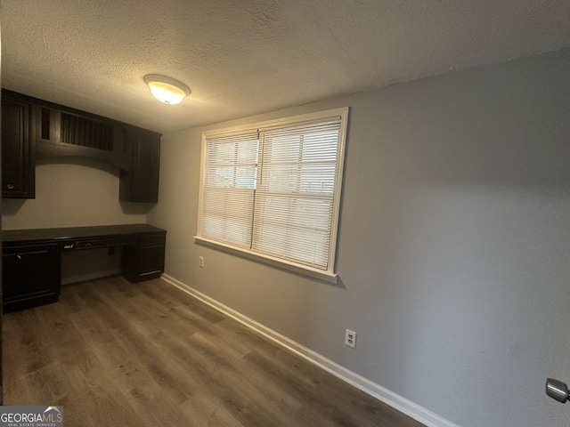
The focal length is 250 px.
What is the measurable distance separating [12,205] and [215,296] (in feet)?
8.08

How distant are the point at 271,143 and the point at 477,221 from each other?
1762 mm

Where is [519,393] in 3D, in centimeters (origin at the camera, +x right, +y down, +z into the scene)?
(131, 101, 138)

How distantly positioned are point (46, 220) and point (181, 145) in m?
1.82

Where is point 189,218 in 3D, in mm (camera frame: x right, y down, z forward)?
(-1263, 65, 3260)

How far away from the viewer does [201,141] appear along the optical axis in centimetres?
307

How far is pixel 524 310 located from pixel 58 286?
13.2 feet

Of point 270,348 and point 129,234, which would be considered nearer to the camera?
point 270,348

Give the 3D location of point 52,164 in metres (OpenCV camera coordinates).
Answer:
(-2.80, -0.59, 2.97)

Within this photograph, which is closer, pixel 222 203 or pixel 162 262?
pixel 222 203

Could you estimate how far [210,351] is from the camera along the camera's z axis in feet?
7.06

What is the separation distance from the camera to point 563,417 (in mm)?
1305

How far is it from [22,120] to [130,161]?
3.43 ft

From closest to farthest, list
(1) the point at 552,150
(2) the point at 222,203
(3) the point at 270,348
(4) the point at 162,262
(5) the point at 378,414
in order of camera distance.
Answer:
(1) the point at 552,150
(5) the point at 378,414
(3) the point at 270,348
(2) the point at 222,203
(4) the point at 162,262

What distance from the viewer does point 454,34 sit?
4.13ft

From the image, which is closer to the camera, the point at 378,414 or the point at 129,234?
the point at 378,414

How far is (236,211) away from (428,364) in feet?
6.94

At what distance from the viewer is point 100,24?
1.39 meters

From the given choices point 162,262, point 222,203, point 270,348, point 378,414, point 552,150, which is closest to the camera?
point 552,150

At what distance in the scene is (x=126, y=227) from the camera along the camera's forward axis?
11.7ft

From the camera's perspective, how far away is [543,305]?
133 centimetres

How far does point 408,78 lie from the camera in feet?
5.45

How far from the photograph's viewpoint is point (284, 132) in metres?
2.32
